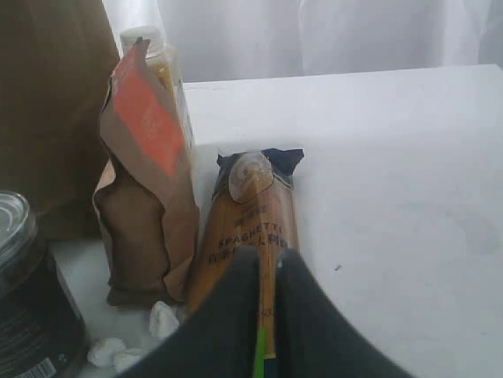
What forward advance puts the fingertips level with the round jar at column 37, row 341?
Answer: 105 mm
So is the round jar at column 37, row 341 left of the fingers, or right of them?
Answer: left
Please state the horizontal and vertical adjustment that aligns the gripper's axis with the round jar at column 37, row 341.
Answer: left: 134 mm / down: 115 mm
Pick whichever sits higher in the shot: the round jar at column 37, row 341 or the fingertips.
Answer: the fingertips
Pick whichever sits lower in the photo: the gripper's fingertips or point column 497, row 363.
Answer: point column 497, row 363
